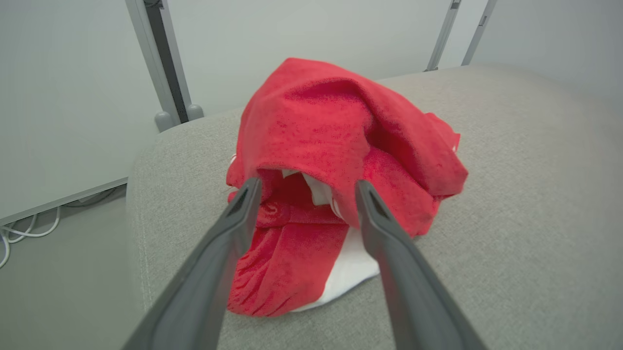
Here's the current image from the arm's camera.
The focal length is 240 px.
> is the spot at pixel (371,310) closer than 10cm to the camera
Nope
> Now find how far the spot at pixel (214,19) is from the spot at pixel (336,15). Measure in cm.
36.7cm
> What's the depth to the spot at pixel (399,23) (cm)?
86.5cm
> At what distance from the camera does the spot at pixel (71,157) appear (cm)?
54.0cm
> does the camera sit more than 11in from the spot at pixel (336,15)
Yep
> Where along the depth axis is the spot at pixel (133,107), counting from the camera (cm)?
56.0cm
